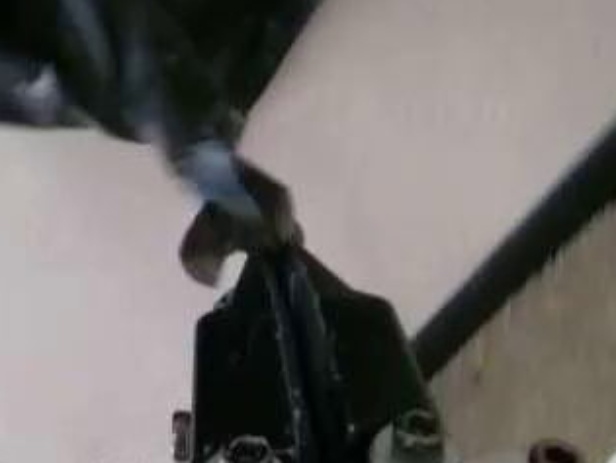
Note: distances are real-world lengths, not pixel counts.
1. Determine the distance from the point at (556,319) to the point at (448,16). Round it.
about 10 inches
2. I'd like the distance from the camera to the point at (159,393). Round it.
about 24 inches
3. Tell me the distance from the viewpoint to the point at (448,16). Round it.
about 17 inches
